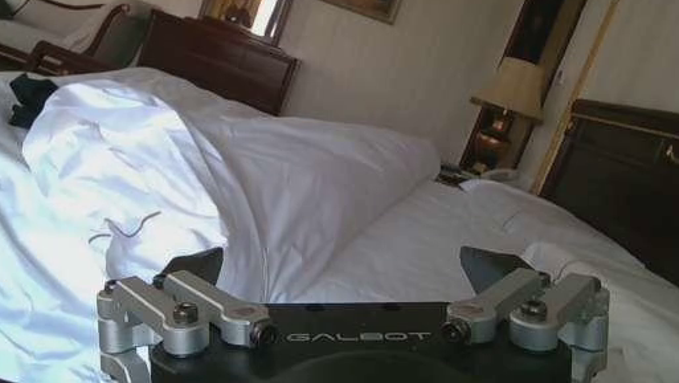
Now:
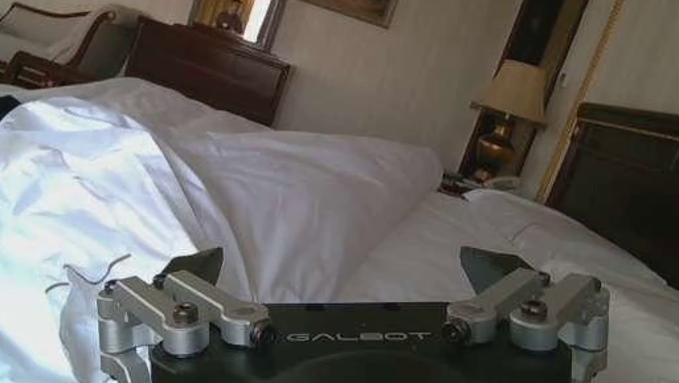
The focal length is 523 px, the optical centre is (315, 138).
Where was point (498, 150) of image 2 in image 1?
[496, 144]
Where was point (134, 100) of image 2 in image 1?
[151, 87]
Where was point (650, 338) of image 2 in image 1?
[618, 308]
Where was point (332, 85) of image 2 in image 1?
[338, 79]
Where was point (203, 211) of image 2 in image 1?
[222, 179]
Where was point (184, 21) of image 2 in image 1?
[195, 15]
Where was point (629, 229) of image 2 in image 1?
[615, 219]
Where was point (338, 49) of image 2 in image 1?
[344, 44]
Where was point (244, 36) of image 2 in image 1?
[252, 30]
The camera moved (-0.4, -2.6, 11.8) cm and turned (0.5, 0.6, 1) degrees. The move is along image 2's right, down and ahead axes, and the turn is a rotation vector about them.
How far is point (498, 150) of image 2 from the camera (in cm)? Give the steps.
In image 1: (496, 144)
Lens distortion: small
Corrected for the turn = (496, 144) rotated by (-0.5, -0.6, -1) degrees = (490, 145)
Disparity in x = 490 − 498 = -8 px, too small to triangulate
Depth by eye ≈ 289.0 cm
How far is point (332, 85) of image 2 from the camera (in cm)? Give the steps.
In image 1: (338, 79)
Lens distortion: small
Corrected for the turn = (338, 79) rotated by (-0.5, -0.6, -1) degrees = (332, 83)
Disparity in y = 83 − 85 = -2 px, too small to triangulate
Depth by eye ≈ 417.8 cm
